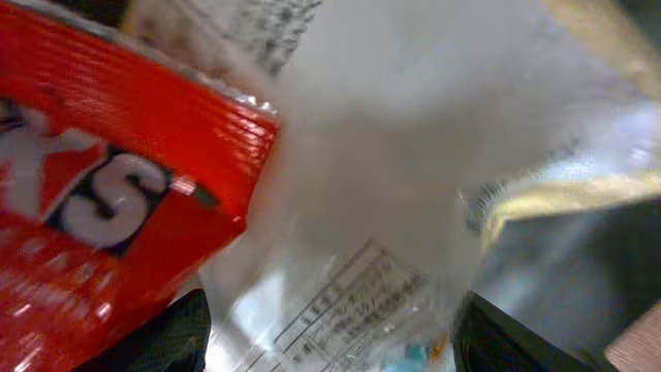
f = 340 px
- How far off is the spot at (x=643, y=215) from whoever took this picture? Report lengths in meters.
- 0.102 meters
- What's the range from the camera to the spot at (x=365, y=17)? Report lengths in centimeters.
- 9.2 centimeters
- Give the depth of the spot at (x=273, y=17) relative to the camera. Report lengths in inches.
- 3.7 inches
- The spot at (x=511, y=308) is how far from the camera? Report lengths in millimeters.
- 116 millimeters
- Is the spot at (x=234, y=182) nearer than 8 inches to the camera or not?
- Yep
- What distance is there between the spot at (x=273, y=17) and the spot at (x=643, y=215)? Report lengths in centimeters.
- 12.6 centimeters
